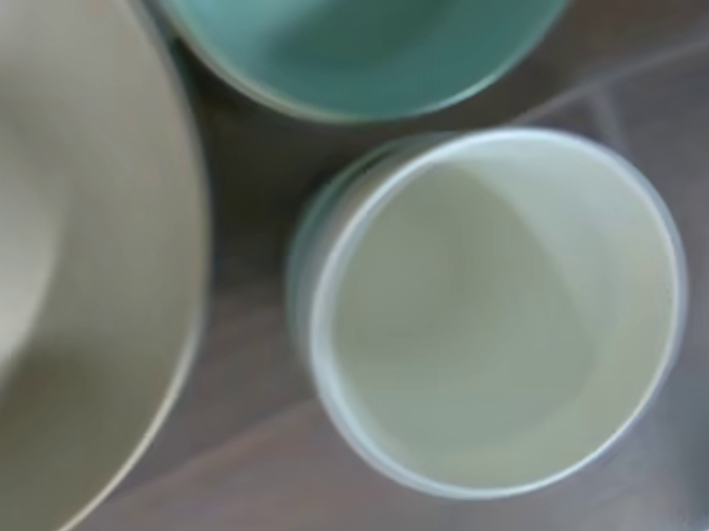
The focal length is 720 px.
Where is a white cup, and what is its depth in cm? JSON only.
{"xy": [485, 274], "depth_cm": 21.5}
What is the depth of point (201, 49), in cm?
18.3
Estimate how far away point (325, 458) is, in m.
0.291
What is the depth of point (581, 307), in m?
0.180
